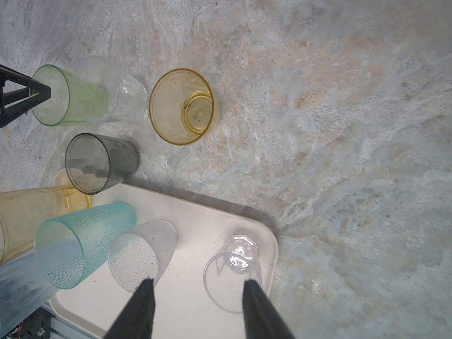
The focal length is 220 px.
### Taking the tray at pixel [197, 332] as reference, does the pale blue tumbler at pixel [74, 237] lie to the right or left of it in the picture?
left

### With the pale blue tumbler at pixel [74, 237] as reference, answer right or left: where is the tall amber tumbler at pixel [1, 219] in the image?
left

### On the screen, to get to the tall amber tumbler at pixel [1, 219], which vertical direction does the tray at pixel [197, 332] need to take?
up

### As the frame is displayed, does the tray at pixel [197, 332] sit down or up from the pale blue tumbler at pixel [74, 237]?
down

